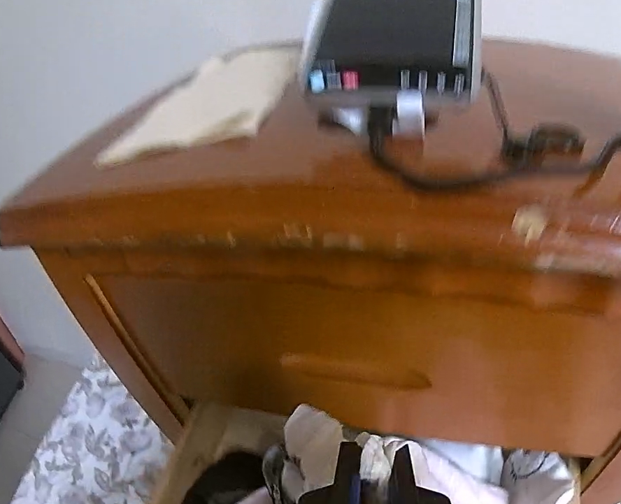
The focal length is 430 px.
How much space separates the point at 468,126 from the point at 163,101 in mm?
254

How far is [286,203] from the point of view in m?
0.162

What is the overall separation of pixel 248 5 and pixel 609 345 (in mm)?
546

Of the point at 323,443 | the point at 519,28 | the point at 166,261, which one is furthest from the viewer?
the point at 519,28

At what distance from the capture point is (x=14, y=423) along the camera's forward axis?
1.263 metres

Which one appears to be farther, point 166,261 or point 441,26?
point 166,261

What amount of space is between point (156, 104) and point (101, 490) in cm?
59.3

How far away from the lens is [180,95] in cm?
33.1

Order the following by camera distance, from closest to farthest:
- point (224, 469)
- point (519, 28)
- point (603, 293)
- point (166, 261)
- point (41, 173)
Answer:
point (603, 293) → point (166, 261) → point (41, 173) → point (224, 469) → point (519, 28)

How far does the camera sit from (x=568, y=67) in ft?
0.962

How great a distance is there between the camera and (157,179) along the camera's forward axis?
0.631ft

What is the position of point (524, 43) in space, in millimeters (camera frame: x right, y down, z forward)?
(217, -241, 390)

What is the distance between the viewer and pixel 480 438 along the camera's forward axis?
0.267m

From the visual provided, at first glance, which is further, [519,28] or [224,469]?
[519,28]

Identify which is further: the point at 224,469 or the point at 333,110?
the point at 224,469

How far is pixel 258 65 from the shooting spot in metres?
0.358

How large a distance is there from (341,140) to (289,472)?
0.267m

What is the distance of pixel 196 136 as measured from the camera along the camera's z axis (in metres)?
0.224

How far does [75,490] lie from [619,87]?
2.899ft

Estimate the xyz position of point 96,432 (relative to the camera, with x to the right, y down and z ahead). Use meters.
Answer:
(-0.400, 0.301, 0.663)

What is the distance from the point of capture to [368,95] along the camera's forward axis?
171 mm

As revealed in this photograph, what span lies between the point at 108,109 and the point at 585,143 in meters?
0.726

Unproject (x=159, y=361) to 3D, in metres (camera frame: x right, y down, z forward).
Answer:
(-0.125, 0.084, 0.330)
